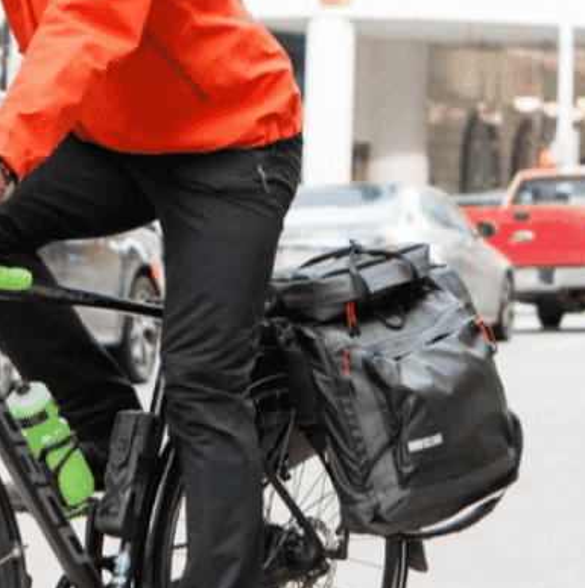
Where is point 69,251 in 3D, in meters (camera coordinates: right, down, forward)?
(-1.28, -0.24, 13.08)

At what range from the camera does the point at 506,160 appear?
246ft

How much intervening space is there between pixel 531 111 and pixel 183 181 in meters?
69.2

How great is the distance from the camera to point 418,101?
2821 inches

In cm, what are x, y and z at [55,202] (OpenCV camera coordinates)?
(-42, -16, 402)

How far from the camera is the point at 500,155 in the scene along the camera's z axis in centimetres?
7423

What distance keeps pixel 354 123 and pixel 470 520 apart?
68285 mm

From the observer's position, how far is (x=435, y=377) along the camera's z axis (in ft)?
13.9

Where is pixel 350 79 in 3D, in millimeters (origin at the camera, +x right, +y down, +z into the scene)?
(1622, -6028, 64308)

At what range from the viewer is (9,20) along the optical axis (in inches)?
157

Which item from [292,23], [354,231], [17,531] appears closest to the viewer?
[17,531]

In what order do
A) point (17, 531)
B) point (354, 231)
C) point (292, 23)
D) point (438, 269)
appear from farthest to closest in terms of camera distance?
point (292, 23) → point (354, 231) → point (438, 269) → point (17, 531)

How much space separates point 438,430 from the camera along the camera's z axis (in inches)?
165

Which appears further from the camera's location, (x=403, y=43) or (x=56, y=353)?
(x=403, y=43)

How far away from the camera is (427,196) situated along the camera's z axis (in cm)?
1912

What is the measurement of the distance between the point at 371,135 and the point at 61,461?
225 feet

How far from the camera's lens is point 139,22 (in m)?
3.67

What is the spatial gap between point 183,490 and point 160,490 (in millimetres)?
42

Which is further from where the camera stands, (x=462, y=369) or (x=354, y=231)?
(x=354, y=231)

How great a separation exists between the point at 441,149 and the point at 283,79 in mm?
69829

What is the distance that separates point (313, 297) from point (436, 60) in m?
68.2

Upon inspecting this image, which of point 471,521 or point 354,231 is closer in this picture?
point 471,521

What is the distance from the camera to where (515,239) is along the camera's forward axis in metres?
23.4
